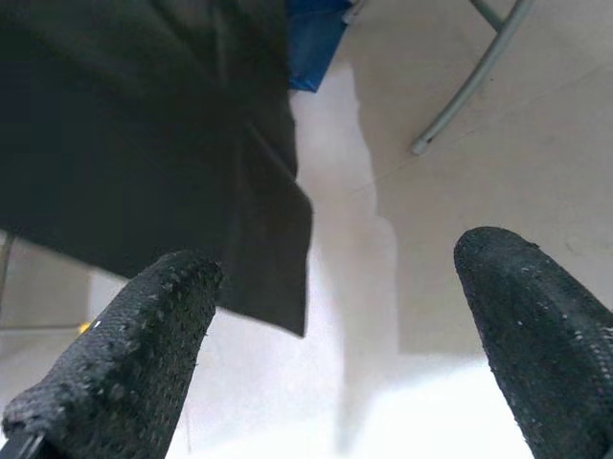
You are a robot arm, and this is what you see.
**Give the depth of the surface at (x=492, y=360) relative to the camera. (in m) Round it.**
Depth: 0.08 m.

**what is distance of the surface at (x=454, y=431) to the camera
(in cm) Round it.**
It's roughly 55 cm from the lens.

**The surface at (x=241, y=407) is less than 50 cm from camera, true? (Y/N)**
N

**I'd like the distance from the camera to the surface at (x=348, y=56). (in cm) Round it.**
It's roughly 89 cm from the lens.

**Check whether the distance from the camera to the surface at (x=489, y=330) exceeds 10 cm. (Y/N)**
N

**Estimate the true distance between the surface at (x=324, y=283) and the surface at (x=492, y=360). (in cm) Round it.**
Just about 66 cm.

